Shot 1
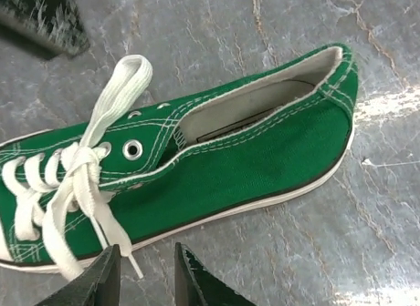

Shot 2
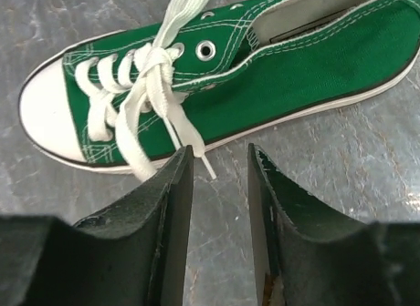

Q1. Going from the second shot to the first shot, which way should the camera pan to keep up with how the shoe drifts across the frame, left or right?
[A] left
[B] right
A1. [A]

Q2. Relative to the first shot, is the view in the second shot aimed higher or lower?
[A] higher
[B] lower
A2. [B]

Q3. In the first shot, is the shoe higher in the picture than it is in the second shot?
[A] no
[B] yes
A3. [A]

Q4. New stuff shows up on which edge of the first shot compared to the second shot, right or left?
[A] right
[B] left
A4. [A]

